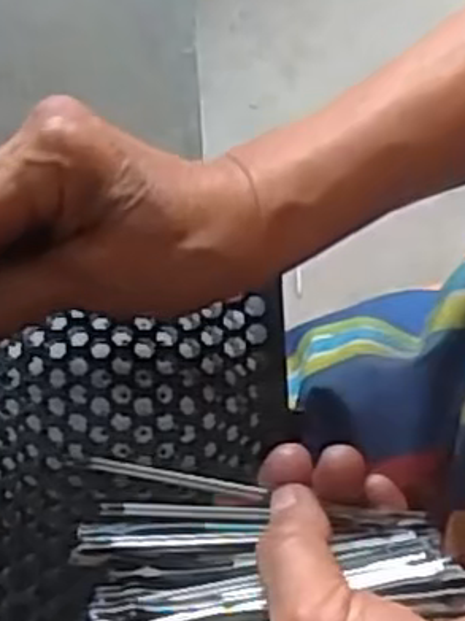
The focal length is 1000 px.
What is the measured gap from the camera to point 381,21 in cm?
122.9

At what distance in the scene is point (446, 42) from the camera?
362 mm

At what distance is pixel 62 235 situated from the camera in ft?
1.064

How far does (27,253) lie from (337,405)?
18.2 centimetres

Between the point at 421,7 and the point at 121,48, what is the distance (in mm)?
787

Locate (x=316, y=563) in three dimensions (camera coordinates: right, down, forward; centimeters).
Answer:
(2.4, 7.3, 29.2)

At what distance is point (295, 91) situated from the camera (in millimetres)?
1195

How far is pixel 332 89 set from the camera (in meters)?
1.206

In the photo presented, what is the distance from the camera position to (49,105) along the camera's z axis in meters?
0.325

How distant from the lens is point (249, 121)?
1174 mm

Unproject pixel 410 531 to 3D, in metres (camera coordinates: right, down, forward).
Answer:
(0.056, 0.071, 0.329)

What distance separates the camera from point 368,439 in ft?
1.453

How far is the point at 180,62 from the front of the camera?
54.4 centimetres

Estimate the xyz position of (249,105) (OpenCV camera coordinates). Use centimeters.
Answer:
(1.9, -23.9, 117.5)

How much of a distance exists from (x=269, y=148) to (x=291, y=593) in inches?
6.17
